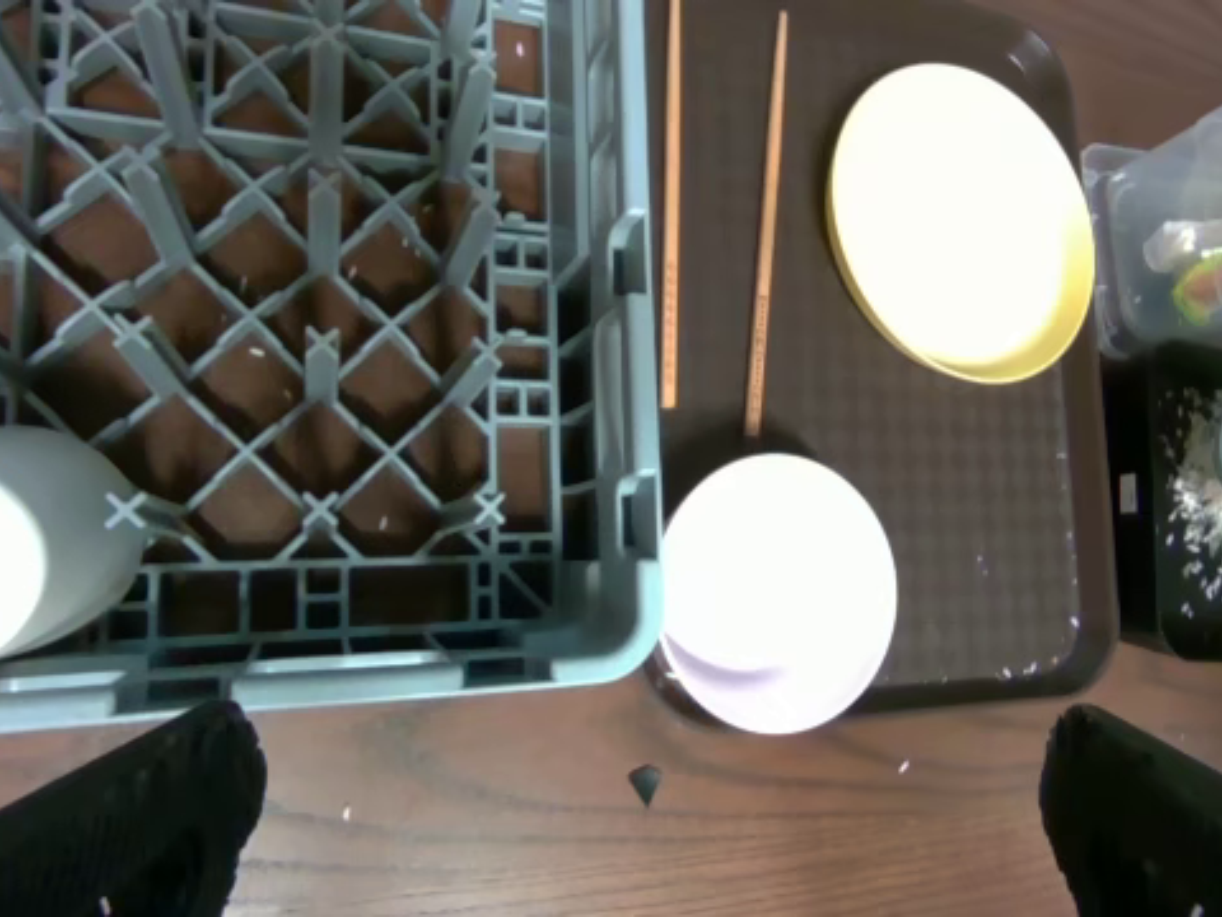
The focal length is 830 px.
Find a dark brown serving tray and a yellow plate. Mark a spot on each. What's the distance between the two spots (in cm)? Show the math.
Dark brown serving tray: pixel (976, 467), depth: about 46.4 cm
Yellow plate: pixel (958, 220), depth: about 47.8 cm
Gap in the image plane: about 14.3 cm
Depth gap = 47.8 - 46.4 = 1.4 cm
Total distance = sqrt(gap in the image plane^2 + depth gap^2) = sqrt(14.3^2 + 1.4^2) = 14.4 cm
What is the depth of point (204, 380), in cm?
32.5
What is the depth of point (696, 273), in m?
0.415
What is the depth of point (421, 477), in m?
0.348
